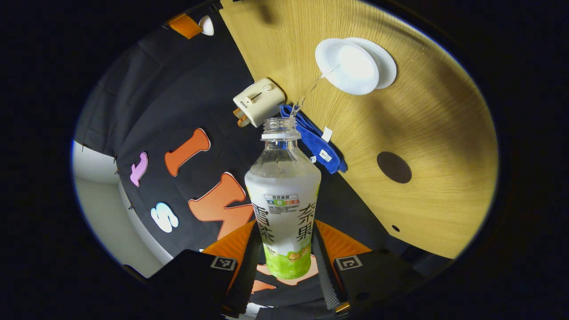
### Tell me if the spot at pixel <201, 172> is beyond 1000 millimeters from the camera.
Nope.

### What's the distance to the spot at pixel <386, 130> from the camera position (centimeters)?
23.1 centimeters.

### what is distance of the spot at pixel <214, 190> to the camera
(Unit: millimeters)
586 millimeters.

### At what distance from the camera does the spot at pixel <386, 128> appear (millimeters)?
229 millimeters.

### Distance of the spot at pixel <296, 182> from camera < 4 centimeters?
Nope.

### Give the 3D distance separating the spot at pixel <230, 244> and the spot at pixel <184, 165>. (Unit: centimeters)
67.7 centimeters.

